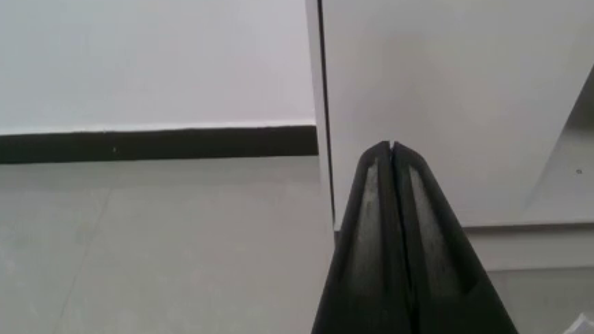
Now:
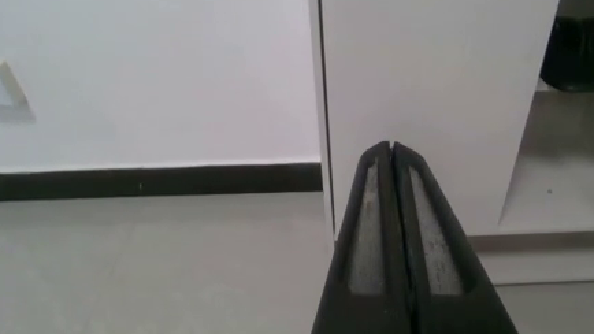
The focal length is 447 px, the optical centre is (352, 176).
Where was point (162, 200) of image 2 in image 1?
[140, 165]
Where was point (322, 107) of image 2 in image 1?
[320, 90]
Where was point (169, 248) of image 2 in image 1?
[149, 223]
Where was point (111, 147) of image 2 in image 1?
[76, 107]
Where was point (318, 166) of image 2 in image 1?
[314, 132]
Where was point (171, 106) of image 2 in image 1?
[141, 62]
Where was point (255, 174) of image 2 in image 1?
[243, 138]
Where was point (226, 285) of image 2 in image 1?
[214, 267]
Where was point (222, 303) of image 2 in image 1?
[210, 288]
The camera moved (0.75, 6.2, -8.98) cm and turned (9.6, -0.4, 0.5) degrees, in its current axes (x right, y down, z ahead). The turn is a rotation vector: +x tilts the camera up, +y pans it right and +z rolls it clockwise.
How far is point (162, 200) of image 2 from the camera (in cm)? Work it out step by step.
Match in image 1: (140, 165)
Lens distortion: small
Without the rotation = (140, 165) rotated by (-9.6, 0.4, -0.5) degrees = (142, 242)
Parallax in y = 242 - 200 = 42 px
Pixels from centre = 242 - 176 = 66 px
Depth = (focal length · move down - pixels from centre · move ahead) / parallax = (447 · 6.2 - 66 · (-8.98)) / 42 = (2771.4 - (-592.68)) / 42 = 3364.08 / 42 = 80.1 cm
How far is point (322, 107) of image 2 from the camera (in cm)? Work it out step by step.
Match in image 1: (320, 90)
Lens distortion: small
Without the rotation = (320, 90) rotated by (-9.6, 0.4, -0.5) degrees = (323, 166)
Parallax in y = 166 - 107 = 59 px
Pixels from centre = 166 - 176 = -10 px
Depth = (focal length · move down - pixels from centre · move ahead) / parallax = (447 · 6.2 - (-10) · (-8.98)) / 59 = (2771.4 - 89.8) / 59 = 2681.6 / 59 = 45.5 cm
